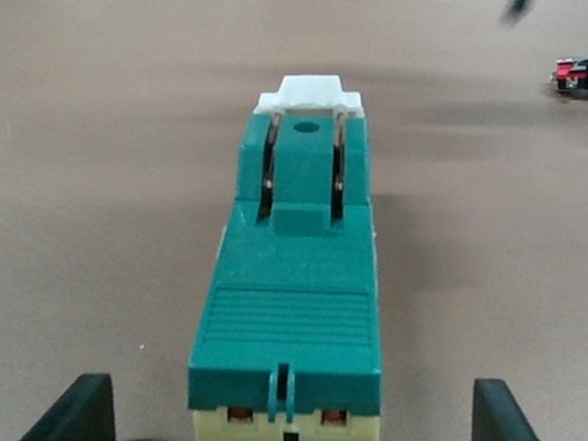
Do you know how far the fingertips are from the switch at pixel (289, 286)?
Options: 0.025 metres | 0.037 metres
0.037 metres
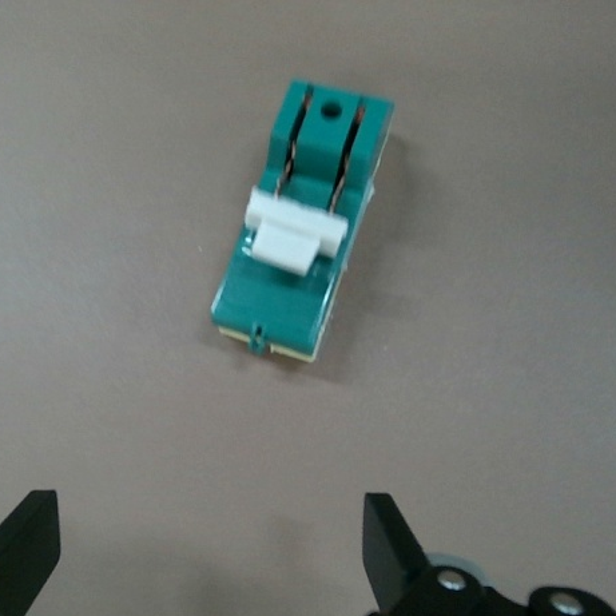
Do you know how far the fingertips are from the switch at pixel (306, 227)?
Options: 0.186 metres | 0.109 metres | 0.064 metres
0.109 metres
